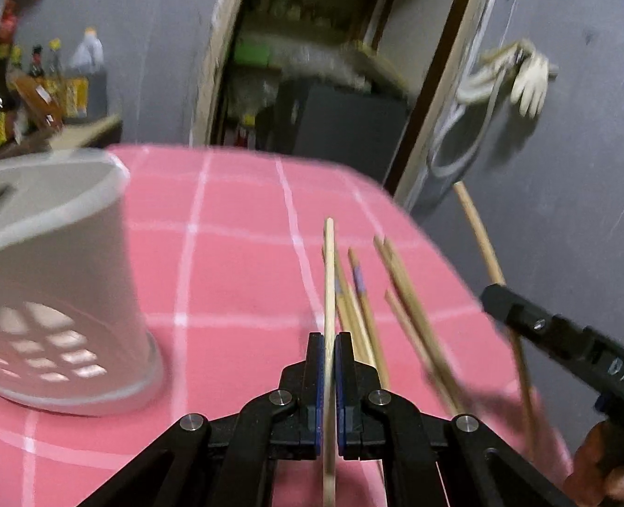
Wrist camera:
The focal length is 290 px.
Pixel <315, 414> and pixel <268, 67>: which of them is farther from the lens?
pixel <268, 67>
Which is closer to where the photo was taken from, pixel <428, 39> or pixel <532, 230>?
pixel <532, 230>
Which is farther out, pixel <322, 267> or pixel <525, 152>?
pixel <525, 152>
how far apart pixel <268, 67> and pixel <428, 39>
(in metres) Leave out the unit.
1.045
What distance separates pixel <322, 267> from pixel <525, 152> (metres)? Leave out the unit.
0.742
